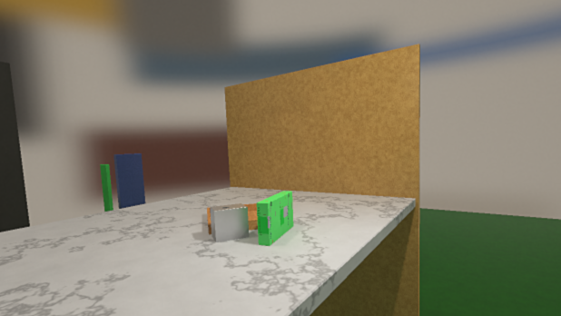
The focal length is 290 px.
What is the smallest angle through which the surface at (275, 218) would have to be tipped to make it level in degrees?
90
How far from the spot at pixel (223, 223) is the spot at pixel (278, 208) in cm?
12
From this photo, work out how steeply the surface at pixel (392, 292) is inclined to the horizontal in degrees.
90
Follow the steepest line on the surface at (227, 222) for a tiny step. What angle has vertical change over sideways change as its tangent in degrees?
90
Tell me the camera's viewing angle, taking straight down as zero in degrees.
88
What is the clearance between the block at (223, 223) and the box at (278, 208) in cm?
4
